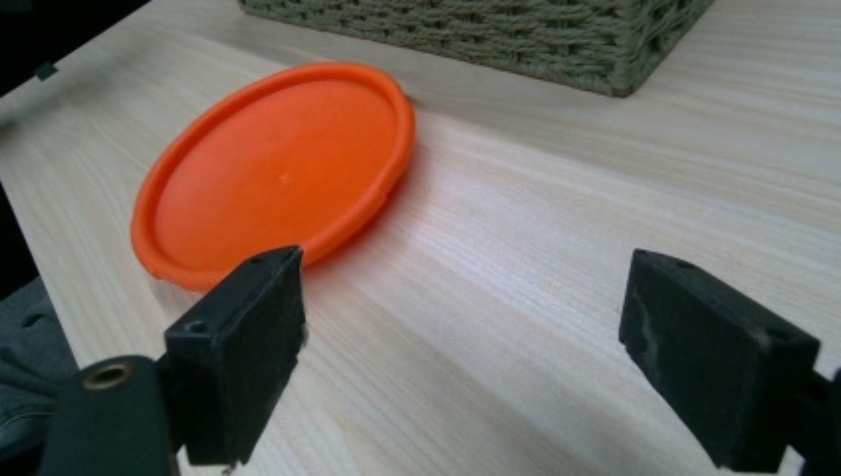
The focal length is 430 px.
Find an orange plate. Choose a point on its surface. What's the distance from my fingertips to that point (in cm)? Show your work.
Where the fingertips would meet: at (454, 263), depth ≈ 11.2 cm
Orange plate: at (278, 173), depth ≈ 22.6 cm
Ahead = object depth − fingertip depth = 22.6 − 11.2 = 11.4 cm
Right of the fingertips ≈ -8.3 cm
Down from the fingertips ≈ -4.0 cm
Distance = √(ahead² + right² + down²) = √(11.4² + (-8.3)² + (-4.0)²) = 14.7 cm
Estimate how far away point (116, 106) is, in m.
0.37
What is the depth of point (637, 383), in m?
0.12
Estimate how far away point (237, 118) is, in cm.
25.6
